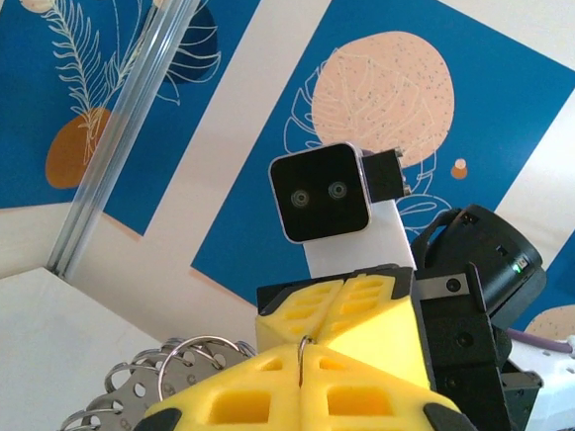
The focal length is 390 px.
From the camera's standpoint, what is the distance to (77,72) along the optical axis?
0.592 metres

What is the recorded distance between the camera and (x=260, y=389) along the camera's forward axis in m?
0.071

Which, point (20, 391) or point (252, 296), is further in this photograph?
point (252, 296)

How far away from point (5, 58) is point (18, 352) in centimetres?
38.4

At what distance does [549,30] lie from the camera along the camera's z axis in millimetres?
607

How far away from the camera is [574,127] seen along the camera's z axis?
611mm

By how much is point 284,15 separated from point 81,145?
42.2 centimetres

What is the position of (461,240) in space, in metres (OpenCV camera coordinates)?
(0.105, 0.015, 0.230)

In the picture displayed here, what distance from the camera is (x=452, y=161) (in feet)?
2.132

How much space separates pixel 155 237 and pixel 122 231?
72mm

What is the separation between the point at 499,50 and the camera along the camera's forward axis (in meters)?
0.622

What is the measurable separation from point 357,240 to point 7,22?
513 millimetres

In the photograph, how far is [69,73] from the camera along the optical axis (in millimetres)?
580

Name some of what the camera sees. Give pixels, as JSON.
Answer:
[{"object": "keyring", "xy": [143, 393]}]

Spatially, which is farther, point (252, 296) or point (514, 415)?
point (252, 296)

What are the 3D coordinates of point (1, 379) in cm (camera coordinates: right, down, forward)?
(-35.7, 20.5, 48.8)

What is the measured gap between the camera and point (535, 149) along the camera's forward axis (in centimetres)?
62.4

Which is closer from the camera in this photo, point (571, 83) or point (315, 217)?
point (315, 217)
